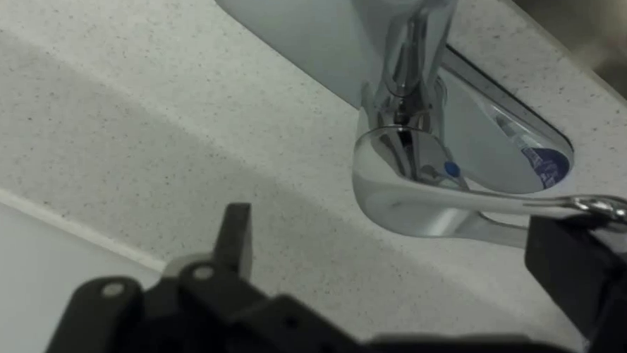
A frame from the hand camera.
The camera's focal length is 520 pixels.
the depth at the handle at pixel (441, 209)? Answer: around 202 mm
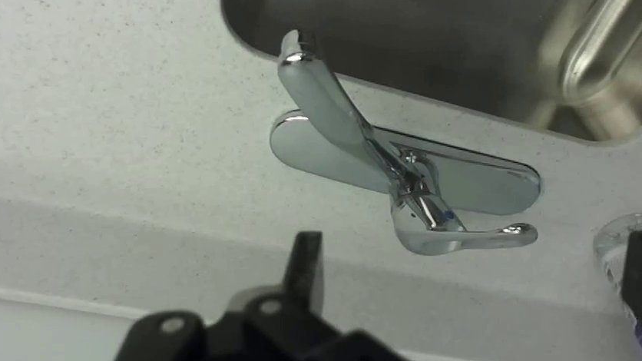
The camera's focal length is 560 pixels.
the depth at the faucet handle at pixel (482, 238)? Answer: around 371 mm
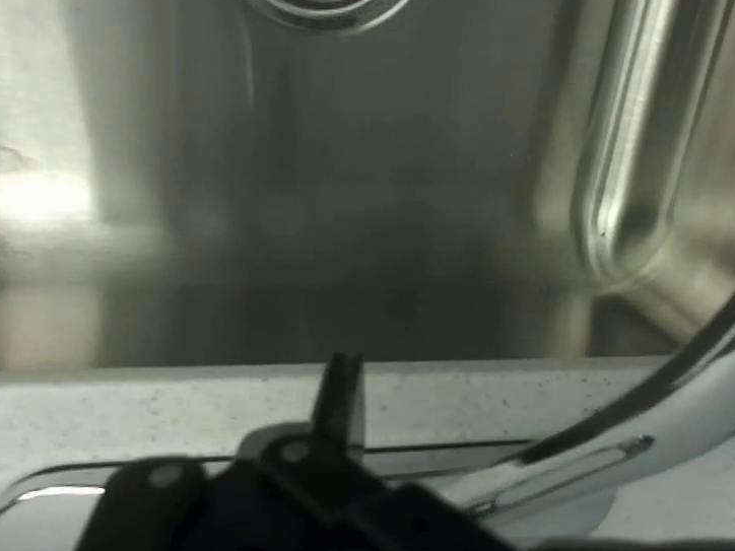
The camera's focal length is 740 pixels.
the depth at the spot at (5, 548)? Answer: around 280 mm
